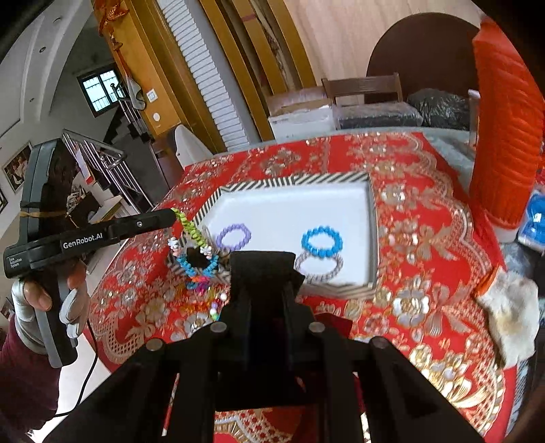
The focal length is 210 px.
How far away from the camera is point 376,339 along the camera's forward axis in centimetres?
6.9

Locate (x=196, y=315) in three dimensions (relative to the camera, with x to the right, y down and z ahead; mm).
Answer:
(-98, 121, 280)

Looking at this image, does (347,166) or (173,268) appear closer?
(173,268)

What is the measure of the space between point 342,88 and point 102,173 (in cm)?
309.1

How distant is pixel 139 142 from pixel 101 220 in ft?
5.887

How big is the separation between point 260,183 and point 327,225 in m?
0.177

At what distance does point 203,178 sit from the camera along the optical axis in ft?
2.211

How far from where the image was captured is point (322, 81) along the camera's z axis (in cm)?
76.9

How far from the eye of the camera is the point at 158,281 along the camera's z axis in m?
0.365

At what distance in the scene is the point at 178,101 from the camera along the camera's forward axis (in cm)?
106.4

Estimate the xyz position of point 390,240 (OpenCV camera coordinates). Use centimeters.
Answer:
(18.2, 1.1, 25.8)

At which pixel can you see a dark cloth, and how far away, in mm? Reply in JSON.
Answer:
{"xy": [262, 269], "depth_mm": 127}

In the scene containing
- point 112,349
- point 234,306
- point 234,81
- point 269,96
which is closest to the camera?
point 234,306

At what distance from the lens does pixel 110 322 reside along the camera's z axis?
32.2 cm

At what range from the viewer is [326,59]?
822 millimetres

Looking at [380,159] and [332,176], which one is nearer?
[332,176]

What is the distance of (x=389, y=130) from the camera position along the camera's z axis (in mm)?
516

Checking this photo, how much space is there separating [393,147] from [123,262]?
783 millimetres
